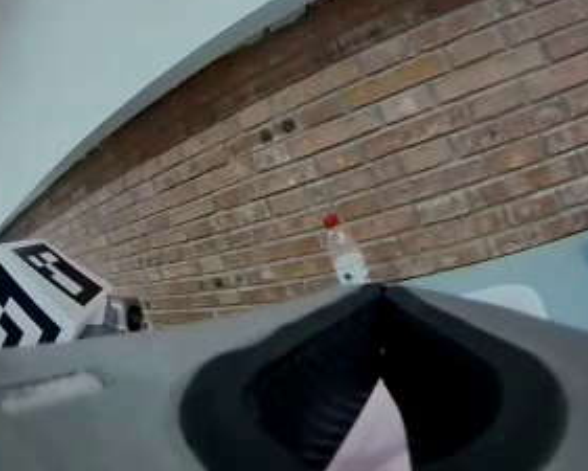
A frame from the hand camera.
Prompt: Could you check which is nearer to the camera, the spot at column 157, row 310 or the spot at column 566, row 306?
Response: The spot at column 566, row 306

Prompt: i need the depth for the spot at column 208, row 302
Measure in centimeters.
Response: Around 115.8 cm

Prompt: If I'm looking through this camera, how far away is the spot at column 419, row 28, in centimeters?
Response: Around 49.1 cm

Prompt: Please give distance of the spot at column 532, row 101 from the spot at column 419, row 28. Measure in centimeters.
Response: Around 27.3 cm

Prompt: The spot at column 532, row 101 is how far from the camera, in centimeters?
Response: Around 44.5 cm

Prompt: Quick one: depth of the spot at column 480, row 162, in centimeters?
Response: Around 54.7 cm

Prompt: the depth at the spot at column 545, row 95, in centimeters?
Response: Around 42.8 cm

